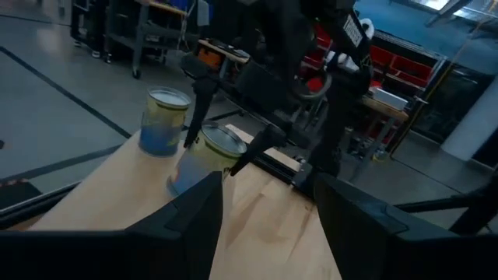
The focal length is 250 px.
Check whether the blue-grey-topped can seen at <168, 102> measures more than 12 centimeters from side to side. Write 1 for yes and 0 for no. 0
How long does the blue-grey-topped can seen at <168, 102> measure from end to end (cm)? It's about 11.6 centimeters long.
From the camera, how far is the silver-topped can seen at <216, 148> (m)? Around 0.298 meters.
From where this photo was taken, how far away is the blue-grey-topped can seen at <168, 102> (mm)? Roughly 378 millimeters.
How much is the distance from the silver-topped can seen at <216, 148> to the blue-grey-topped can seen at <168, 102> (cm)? Around 13.4 centimeters.
